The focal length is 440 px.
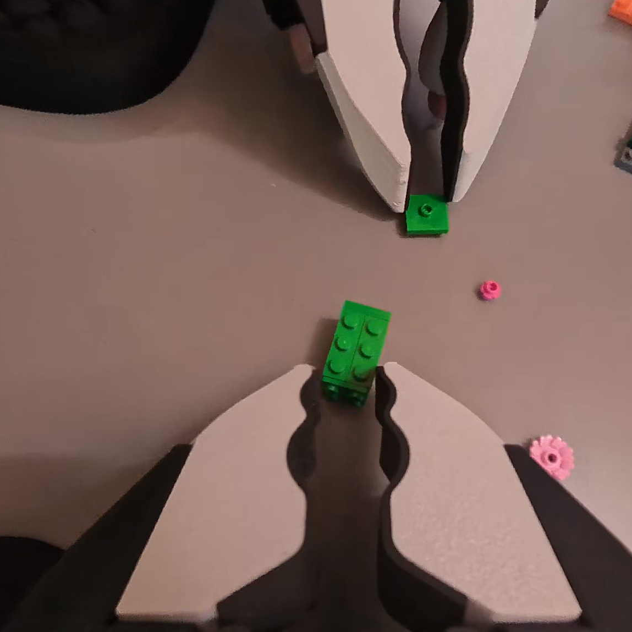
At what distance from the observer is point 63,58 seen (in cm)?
19.7

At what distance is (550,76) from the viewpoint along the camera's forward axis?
21.5 centimetres

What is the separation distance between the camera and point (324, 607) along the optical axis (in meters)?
0.121

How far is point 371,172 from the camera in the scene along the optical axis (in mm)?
170

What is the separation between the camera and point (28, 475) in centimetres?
14.3

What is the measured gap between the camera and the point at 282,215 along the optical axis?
0.185 m

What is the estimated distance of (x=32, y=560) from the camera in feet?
0.399
